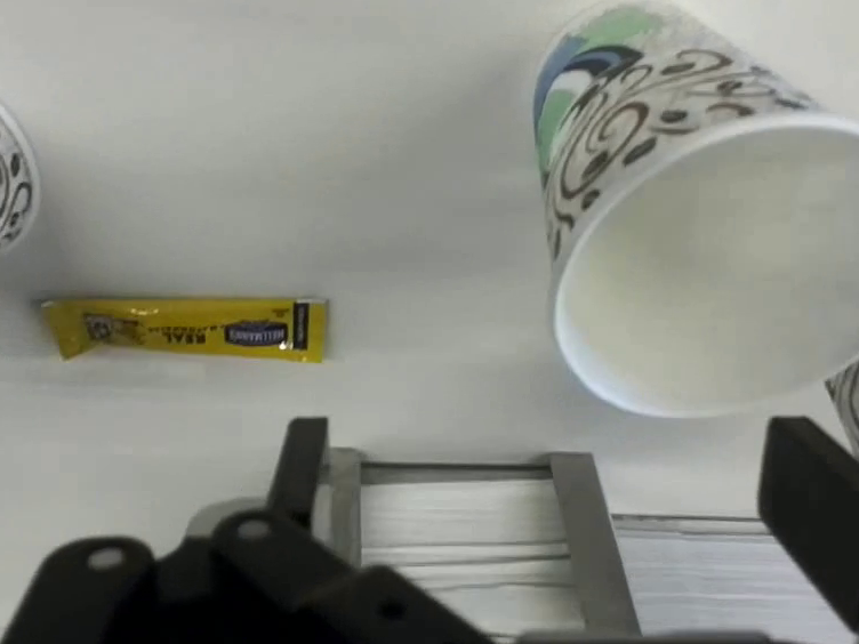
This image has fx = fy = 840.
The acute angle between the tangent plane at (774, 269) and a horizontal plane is 15 deg.
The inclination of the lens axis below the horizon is 49 deg.
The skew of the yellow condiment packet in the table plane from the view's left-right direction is 5 deg.
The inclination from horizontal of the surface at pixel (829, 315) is 68 deg.
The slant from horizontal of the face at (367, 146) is 0 deg.
